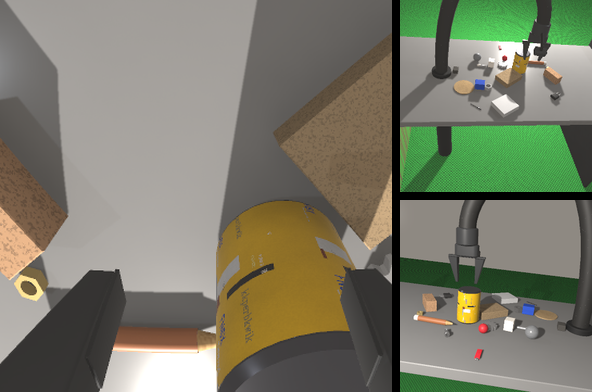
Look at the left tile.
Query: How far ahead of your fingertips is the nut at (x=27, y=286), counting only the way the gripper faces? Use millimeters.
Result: 98 millimeters.
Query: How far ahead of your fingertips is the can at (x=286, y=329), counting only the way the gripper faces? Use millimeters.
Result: 11 millimeters.
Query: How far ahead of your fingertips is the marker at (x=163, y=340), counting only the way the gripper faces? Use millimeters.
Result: 88 millimeters.
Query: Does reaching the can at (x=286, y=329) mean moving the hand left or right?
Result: Right.
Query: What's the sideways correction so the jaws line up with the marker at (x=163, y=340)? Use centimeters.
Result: Left: 4.7 centimeters.
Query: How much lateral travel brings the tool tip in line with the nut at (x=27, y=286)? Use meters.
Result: Left: 0.140 meters.
